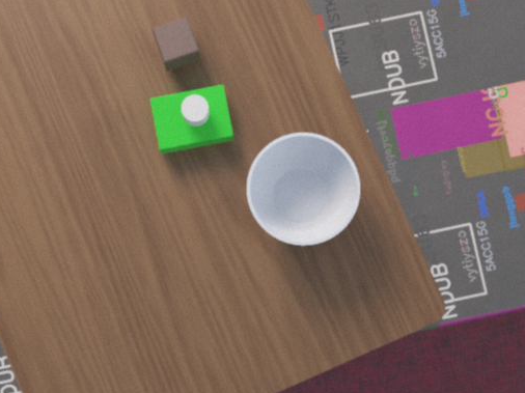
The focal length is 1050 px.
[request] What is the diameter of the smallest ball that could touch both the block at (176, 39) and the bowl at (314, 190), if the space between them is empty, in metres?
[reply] 0.120
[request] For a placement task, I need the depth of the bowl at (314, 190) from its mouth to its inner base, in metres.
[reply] 0.053
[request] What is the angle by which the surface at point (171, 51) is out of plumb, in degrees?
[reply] 90
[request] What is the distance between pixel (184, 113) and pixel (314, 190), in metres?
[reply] 0.151
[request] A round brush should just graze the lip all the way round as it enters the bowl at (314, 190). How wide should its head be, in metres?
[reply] 0.101
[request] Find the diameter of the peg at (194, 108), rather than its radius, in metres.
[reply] 0.026
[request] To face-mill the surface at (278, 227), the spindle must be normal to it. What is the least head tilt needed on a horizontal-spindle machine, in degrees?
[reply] 24
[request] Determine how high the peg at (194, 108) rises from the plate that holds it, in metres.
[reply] 0.023
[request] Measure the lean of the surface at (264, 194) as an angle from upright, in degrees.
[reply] 30
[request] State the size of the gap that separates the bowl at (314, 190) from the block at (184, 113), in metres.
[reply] 0.042
